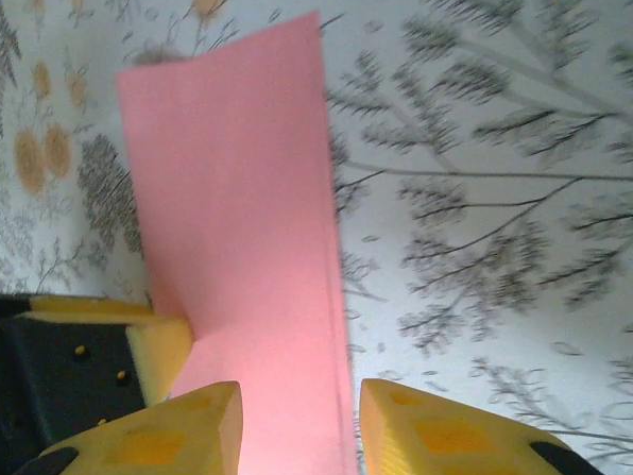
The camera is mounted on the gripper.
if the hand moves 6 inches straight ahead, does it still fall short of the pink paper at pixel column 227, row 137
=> No.
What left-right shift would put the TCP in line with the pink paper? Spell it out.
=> Left one inch.
